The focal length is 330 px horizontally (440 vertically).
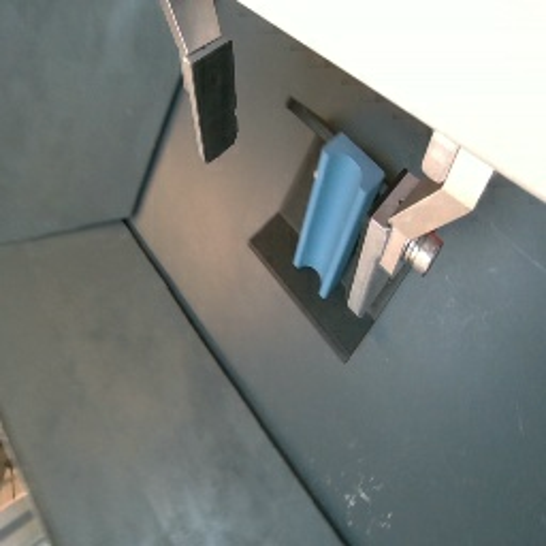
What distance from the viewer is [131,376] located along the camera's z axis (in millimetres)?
371

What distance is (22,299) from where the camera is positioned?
0.400 meters

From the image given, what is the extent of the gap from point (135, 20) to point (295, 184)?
21.5cm

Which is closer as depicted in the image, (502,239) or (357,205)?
(357,205)

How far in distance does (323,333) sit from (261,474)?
139mm

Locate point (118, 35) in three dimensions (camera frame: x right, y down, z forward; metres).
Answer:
(-0.157, -0.189, 0.349)

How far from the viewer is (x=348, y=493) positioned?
0.321m

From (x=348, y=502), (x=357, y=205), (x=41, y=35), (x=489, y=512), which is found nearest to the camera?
(x=357, y=205)

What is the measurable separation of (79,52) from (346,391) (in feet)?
1.251

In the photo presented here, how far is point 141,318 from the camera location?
395 mm

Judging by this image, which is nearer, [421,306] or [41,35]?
[421,306]

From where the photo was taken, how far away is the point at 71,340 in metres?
0.384

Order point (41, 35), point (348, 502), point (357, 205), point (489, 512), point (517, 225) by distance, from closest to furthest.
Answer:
1. point (357, 205)
2. point (517, 225)
3. point (489, 512)
4. point (348, 502)
5. point (41, 35)

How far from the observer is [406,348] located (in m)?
0.284

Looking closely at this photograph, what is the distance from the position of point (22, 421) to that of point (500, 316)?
45.8cm

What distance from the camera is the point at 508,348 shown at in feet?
0.811

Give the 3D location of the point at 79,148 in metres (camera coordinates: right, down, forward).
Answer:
(-0.223, -0.112, 0.393)

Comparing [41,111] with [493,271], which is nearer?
[493,271]

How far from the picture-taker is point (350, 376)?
1.019 ft

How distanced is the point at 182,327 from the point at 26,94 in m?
0.258

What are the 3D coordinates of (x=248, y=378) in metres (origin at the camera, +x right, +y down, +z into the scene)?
(-0.020, 0.088, 0.370)

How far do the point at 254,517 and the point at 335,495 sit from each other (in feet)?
0.268

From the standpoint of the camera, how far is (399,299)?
11.13 inches
